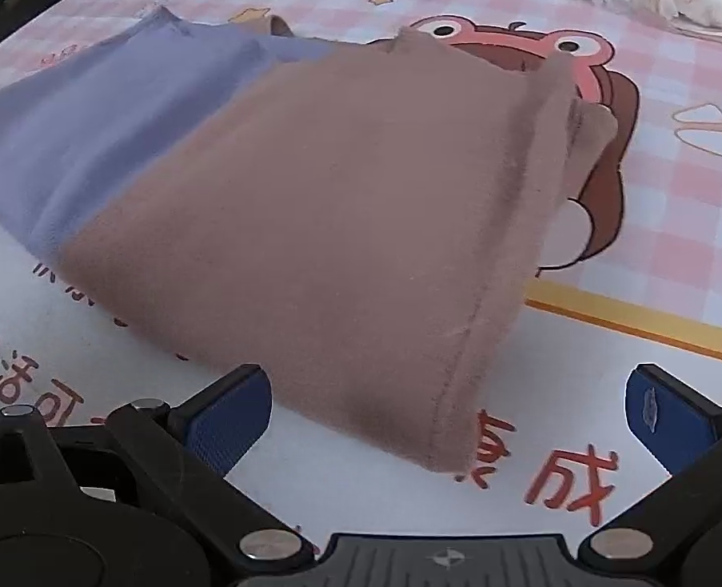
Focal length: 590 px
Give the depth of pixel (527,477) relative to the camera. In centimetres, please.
About 18.1 cm
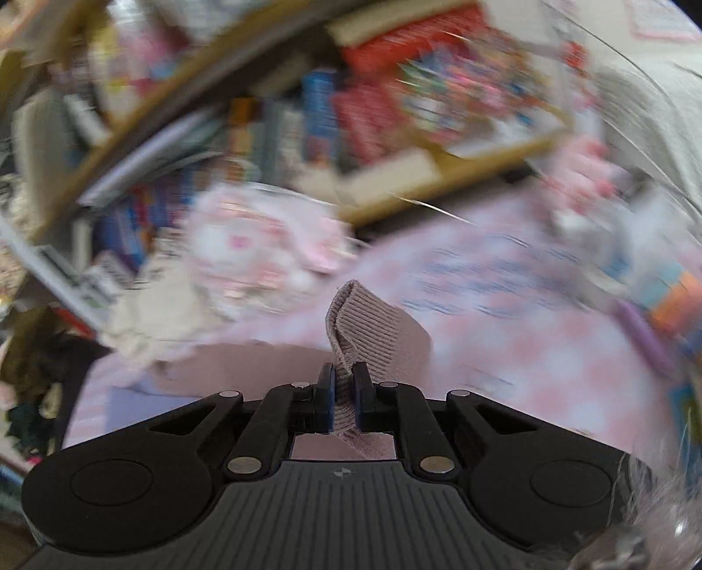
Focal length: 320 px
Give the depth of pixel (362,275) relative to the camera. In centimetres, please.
About 40.9 cm
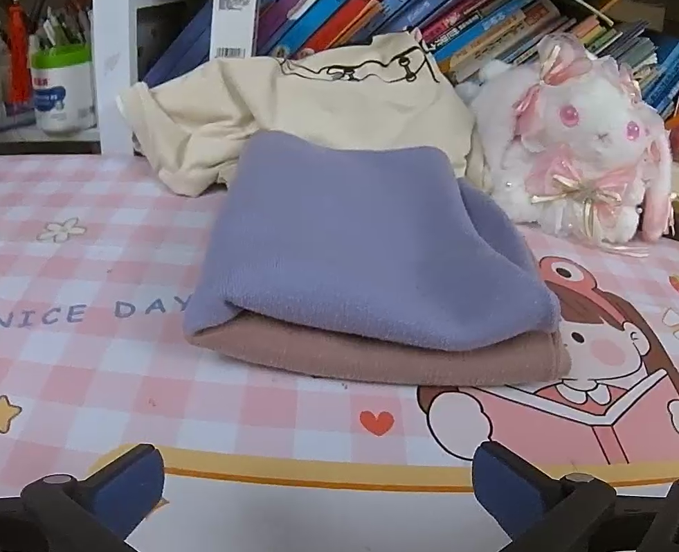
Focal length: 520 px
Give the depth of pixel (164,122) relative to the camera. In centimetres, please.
About 42.7 cm
